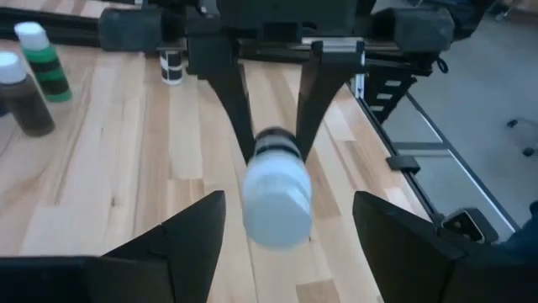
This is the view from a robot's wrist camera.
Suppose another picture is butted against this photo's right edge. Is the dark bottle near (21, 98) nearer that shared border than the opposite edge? no
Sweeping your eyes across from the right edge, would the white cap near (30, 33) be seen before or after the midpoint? after
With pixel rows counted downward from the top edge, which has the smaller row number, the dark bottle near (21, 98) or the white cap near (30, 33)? the white cap
